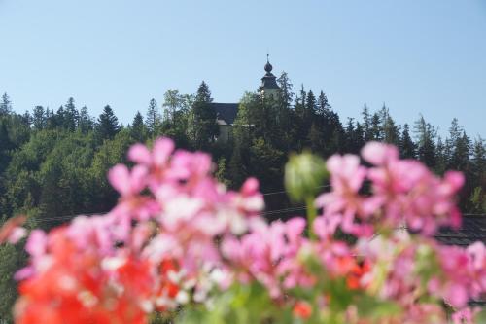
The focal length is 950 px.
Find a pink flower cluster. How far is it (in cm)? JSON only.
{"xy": [388, 195], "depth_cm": 65.1}
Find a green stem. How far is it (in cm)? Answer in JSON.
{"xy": [310, 216], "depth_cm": 65.5}
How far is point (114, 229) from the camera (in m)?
0.654
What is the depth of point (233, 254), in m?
0.653
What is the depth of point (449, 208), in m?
0.651
